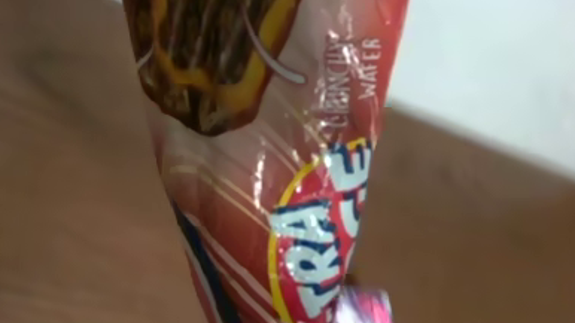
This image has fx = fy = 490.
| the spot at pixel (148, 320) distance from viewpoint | 392 millimeters |
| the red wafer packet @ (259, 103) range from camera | 56 millimeters |
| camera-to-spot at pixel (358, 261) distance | 547 millimeters |
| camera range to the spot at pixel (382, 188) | 612 millimeters |
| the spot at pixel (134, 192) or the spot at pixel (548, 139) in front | the spot at pixel (134, 192) |
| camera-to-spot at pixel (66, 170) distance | 393 millimeters |
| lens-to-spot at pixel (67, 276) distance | 368 millimeters |
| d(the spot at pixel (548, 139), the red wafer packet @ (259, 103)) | 870 millimeters |
